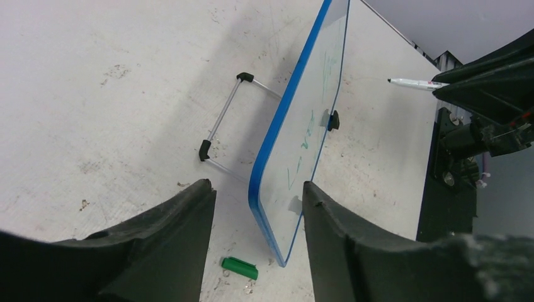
The white marker at pixel (423, 85), relative to the gripper: left side or right side?
A) left B) right

B)

The green marker cap at pixel (232, 264), relative to the gripper: left side or right side?
A) left B) right

A)

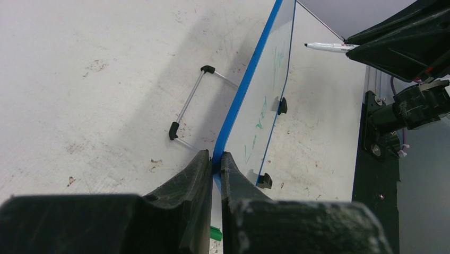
The white marker at pixel (336, 47), relative to the gripper: left side or right side?
A) right B) left

A)

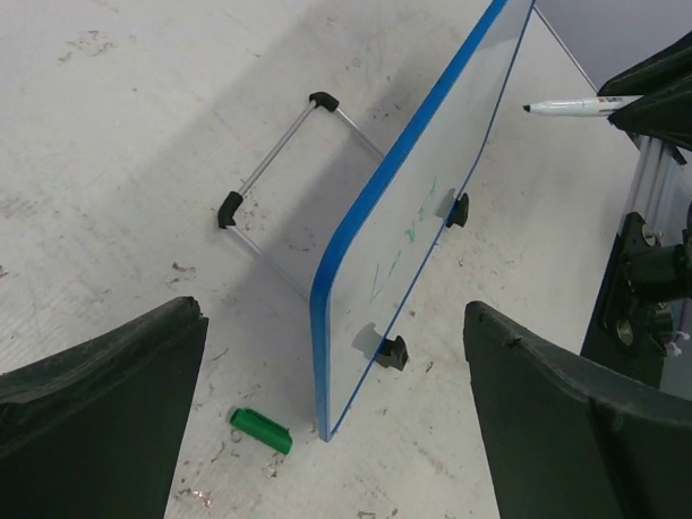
The white marker at pixel (598, 105), relative to the gripper: left side or right side?
A) left B) right

B)

